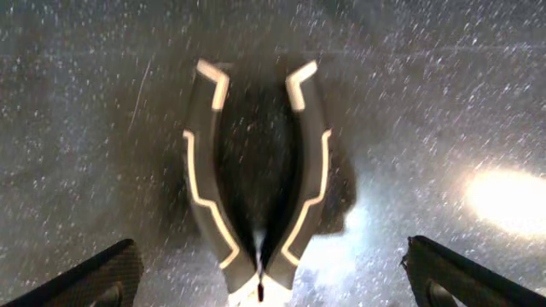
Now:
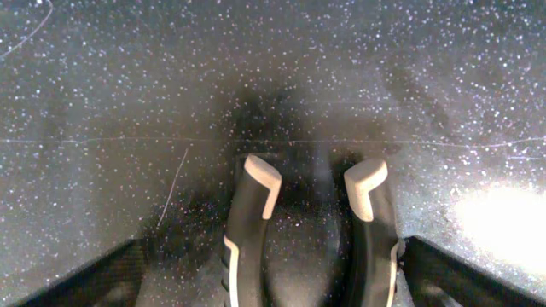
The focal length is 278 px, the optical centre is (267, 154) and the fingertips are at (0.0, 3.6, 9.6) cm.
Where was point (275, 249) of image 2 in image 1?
[230, 150]
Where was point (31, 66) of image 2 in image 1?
out of view
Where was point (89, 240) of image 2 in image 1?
[68, 145]
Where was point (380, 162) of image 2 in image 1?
[310, 60]
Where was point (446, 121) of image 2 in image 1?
[373, 33]
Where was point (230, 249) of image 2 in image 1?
[187, 137]
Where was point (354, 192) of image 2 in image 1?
[289, 86]
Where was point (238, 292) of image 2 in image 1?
[196, 174]
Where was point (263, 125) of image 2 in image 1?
[215, 39]
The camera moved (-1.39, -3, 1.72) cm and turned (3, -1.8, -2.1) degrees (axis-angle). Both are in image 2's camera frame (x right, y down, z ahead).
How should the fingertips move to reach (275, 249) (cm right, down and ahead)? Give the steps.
Match in image 1: (230, 150)
Lens distortion: small
Corrected for the turn = (230, 150) rotated by (-3, 1.8, 2.1) degrees = (239, 163)
Shift in y = 163 − 249 = -86 px
Pixels from centre = 163 − 154 = 9 px
Depth = (focal length × move down − pixels from centre × move ahead) / shift = (278 × (-3) − 9 × 1.72) / (-86) = (-834 − 15.48) / (-86) = -849.48 / (-86) = 9.9 cm
Right of the camera = (x − centre x) × depth / focal length = (275 − 267) × 9.9 / 278 = 0.3 cm
Down from the camera = (y − centre y) × depth / focal length = (249 − 154) × 9.9 / 278 = 3.4 cm
Offset = (right, down, depth) − fingertips = (0.3, 3.4, 9.9) − (0.0, 3.6, 9.6) = (0.3, -0.2, 0.3) cm
Would the fingertips close on that exact spot? yes
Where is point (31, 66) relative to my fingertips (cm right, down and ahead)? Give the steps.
Match in image 1: out of view, so can't triangulate
Estimated depth ≈ 8.6 cm
Right of the camera = (x − centre x) × depth / focal length = (31 − 267) × 8.6 / 278 = -7.3 cm
Down from the camera = (y − centre y) × depth / focal length = (66 − 154) × 8.6 / 278 = -2.7 cm
Offset = (right, down, depth) − fingertips = (-7.3, -2.7, 8.6) − (0.0, 3.6, 9.6) = (-7.3, -6.3, -1.0) cm
Would the fingertips close on that exact spot? no
